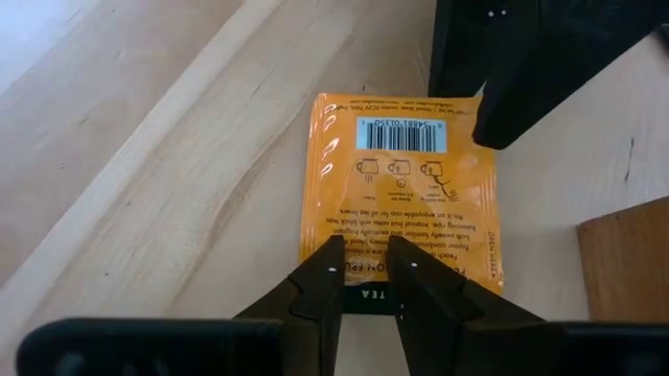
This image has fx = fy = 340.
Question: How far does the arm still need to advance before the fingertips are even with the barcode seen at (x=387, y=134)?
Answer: 0.7 centimetres.

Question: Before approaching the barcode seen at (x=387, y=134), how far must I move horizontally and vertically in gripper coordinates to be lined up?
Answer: Right: 0.5 centimetres, up: 3.7 centimetres.

